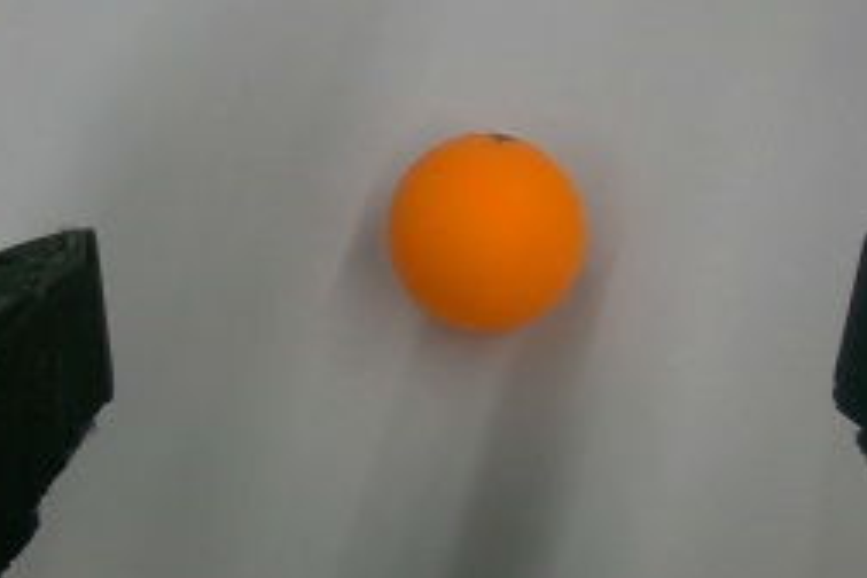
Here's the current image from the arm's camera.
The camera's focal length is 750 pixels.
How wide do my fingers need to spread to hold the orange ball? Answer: 3.8 cm
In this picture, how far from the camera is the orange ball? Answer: 14.2 cm
